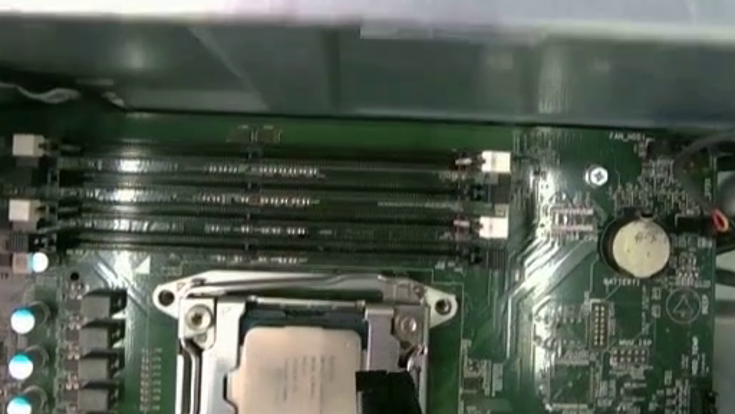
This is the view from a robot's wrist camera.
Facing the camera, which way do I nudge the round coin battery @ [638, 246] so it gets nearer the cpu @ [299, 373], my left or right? Right.
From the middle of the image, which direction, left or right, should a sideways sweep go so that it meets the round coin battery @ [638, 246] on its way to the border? Right.
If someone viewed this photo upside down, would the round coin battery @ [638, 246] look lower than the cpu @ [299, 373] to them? Yes.
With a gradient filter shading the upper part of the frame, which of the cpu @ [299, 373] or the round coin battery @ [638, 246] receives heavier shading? The round coin battery.
